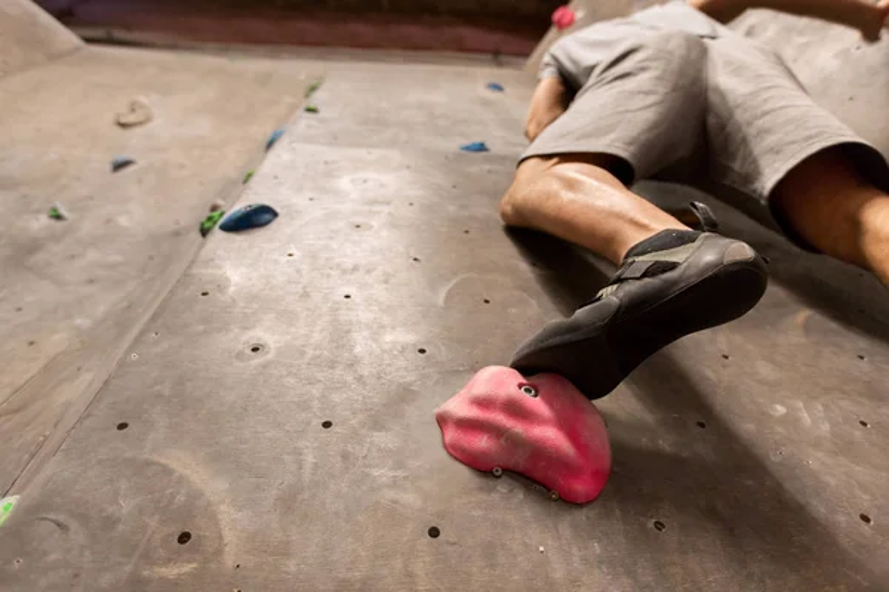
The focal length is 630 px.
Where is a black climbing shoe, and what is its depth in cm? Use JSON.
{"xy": [648, 308], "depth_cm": 55.7}
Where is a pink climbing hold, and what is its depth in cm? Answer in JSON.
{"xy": [529, 431], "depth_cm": 58.7}
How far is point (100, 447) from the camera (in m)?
0.587
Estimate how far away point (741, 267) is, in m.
0.531
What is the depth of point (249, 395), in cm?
64.1
